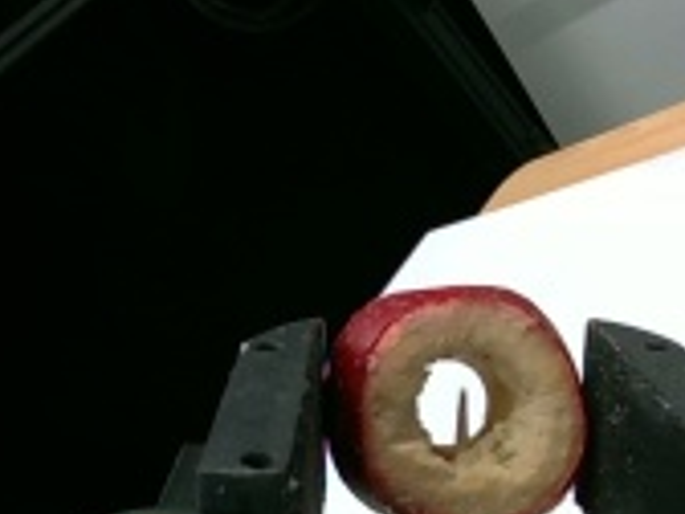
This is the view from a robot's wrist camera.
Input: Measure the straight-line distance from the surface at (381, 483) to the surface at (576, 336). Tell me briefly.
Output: Going straight from the surface at (381, 483) to the surface at (576, 336) covers 31 cm.
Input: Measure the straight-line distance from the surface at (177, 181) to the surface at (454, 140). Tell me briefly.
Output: Going straight from the surface at (177, 181) to the surface at (454, 140) covers 53 cm.
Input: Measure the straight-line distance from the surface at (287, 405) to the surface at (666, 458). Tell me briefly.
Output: Going straight from the surface at (287, 405) to the surface at (666, 458) covers 3 cm.
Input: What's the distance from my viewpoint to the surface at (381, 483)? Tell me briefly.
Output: From the viewpoint of this photo, the surface at (381, 483) is 8 cm away.
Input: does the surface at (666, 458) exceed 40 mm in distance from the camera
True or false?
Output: true
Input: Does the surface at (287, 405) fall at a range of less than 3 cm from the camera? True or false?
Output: false
